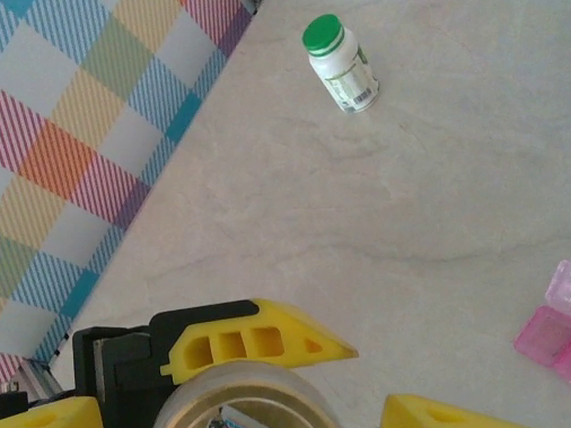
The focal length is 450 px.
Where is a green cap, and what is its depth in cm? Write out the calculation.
Position in the image: (322, 36)
Edges: (304, 44), (341, 26)
Size in the image = sqrt((341 - 304)^2 + (44 - 26)^2) = 41 px
Actual size: about 3.9 cm
Depth = focal length * actual size / size in the image = 450 * 3.9 / 41 = 42.8 cm
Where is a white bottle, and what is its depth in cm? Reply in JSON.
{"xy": [337, 58], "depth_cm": 43.8}
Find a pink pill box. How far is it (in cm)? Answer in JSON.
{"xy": [555, 338], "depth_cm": 30.7}
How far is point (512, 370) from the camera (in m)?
0.333
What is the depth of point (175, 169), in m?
0.668
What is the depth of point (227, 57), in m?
0.773
